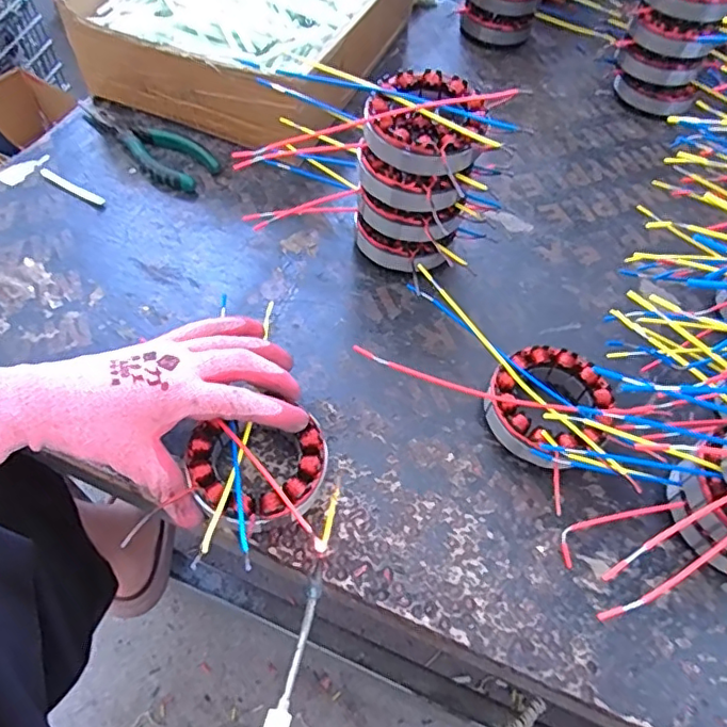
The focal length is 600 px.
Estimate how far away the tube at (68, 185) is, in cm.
52.6
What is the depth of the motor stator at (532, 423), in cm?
42.3
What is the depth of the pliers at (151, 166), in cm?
55.5
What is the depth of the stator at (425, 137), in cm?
42.6
